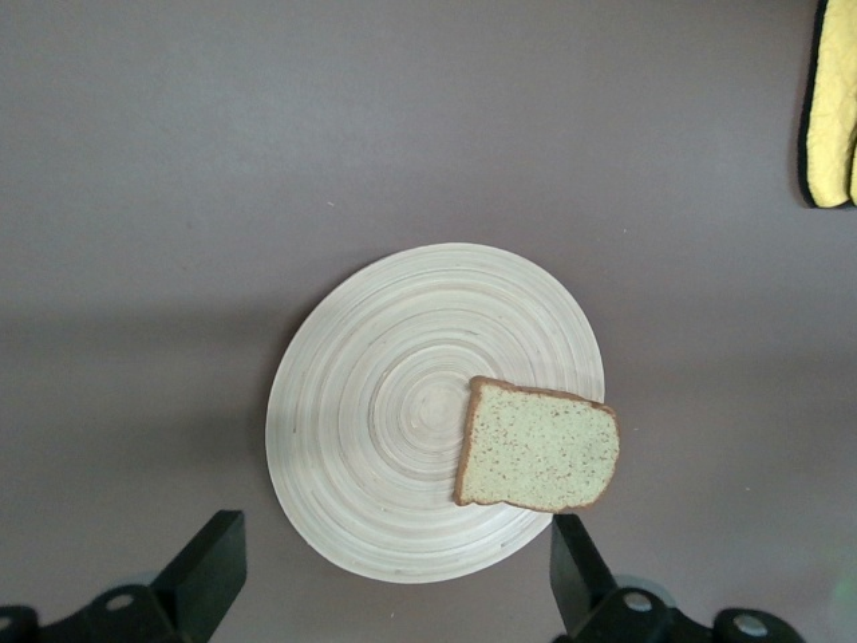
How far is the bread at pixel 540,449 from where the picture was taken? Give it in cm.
46.6 centimetres
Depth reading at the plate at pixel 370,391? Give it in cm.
43.7 centimetres
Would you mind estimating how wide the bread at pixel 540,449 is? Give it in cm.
14.3 centimetres
